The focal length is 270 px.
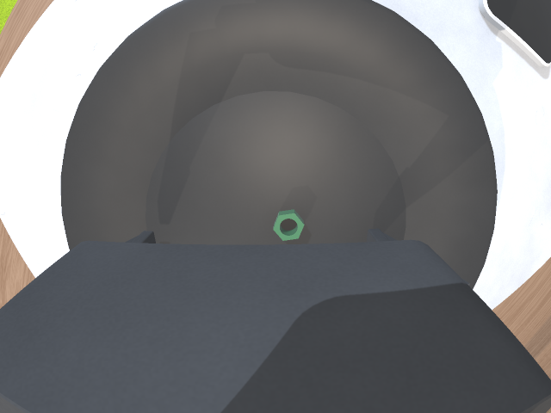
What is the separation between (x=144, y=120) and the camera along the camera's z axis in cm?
11.7

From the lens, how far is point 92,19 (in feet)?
0.357

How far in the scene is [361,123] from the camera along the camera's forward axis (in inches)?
4.68

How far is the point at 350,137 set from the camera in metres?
0.121

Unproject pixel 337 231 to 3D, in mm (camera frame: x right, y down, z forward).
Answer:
(31, 13, 134)

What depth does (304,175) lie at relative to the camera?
12.7 centimetres

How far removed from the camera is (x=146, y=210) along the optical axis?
0.135 m

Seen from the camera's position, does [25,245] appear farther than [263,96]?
Yes

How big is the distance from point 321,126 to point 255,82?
0.037 m

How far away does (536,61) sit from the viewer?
0.324 ft

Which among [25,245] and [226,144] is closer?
[226,144]

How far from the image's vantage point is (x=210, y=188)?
0.130 meters

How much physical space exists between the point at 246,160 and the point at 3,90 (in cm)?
20.7

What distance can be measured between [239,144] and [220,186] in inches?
0.89

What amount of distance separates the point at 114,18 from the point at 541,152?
0.283 metres

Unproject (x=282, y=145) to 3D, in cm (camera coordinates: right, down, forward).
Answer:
(0.3, -2.8, 12.3)
